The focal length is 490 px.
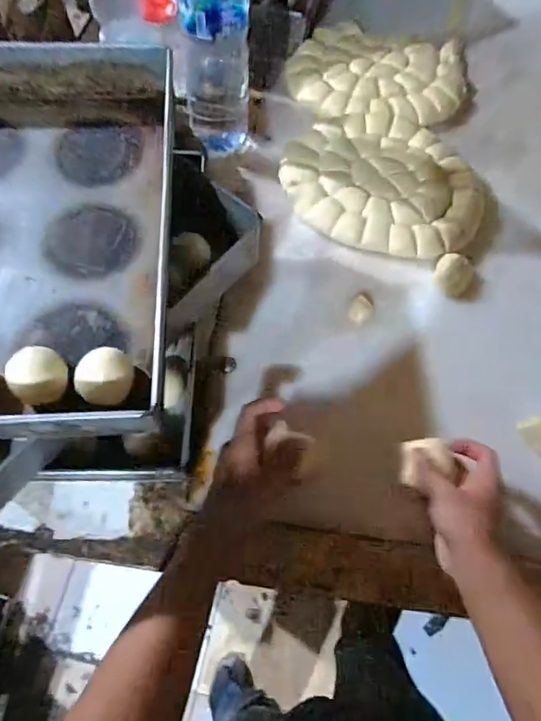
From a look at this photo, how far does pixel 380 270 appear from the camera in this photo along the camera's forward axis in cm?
64.9

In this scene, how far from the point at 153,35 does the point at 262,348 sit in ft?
1.51

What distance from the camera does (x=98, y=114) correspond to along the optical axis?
0.55 metres

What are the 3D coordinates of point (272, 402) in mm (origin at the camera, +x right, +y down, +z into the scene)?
(2, 44, 519)

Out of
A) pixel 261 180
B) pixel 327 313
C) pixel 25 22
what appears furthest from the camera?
pixel 25 22

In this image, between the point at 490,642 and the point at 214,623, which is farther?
the point at 214,623

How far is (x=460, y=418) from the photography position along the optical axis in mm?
633

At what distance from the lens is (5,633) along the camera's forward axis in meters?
1.25

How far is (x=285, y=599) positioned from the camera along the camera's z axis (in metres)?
1.33

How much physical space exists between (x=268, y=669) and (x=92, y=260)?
47.58 inches

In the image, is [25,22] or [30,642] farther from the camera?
[25,22]

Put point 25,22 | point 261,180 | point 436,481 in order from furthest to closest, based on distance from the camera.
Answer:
point 25,22 → point 261,180 → point 436,481

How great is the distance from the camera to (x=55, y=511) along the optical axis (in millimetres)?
518

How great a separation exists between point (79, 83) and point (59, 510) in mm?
456

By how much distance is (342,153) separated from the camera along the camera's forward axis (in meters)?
0.71

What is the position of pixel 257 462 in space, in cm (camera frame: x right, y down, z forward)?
(-1.4, 10.4, 50.4)

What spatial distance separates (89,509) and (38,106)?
0.45 m

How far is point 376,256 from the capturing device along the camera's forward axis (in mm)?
657

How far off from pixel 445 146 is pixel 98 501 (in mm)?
665

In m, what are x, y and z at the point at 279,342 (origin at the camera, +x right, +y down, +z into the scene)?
(0.011, -0.022, 0.606)

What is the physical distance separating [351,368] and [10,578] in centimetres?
115.3

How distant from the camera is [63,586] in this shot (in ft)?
4.38
